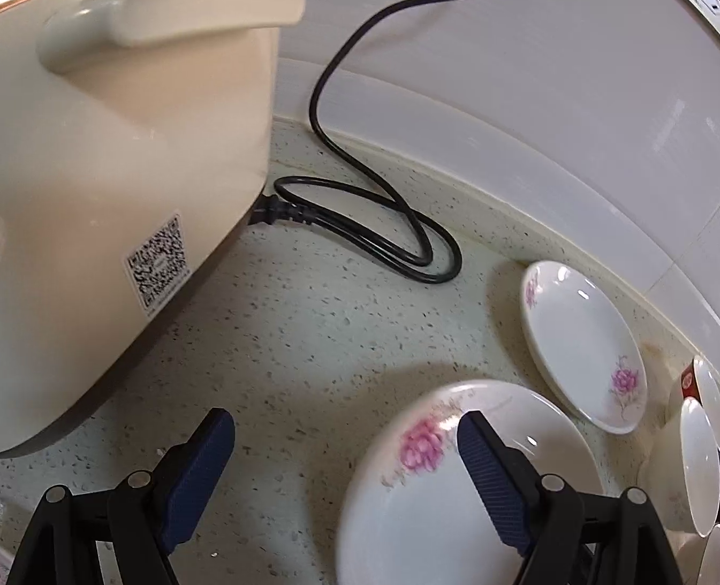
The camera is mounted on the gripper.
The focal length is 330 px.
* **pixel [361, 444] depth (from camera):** 0.13 meters
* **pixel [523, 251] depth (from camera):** 0.25 meters
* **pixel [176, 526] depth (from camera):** 0.05 meters
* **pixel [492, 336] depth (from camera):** 0.20 meters
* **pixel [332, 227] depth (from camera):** 0.19 meters
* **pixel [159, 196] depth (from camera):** 0.08 meters
